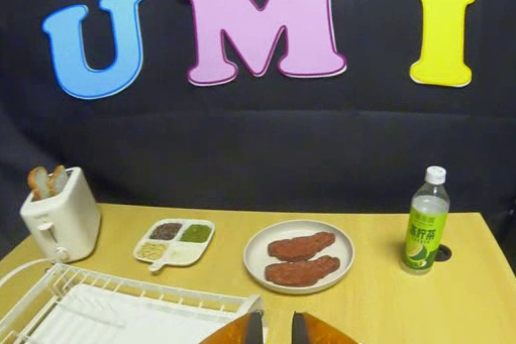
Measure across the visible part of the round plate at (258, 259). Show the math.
Real span ≈ 19.3 cm
Opposite edges: (243, 257), (353, 257)
Span in pixels = 353 - 243 = 110 px
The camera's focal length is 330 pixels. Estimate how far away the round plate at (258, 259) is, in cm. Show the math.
Distance from the camera = focal length · real span / span in pixels = 330 · 19.3 / 110 = 57.9 cm
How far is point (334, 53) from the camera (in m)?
0.632
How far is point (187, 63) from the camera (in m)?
0.661
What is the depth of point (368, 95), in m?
0.668
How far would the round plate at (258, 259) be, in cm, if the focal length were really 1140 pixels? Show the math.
Distance from the camera = focal length · real span / span in pixels = 1140 · 19.3 / 110 = 200.0 cm
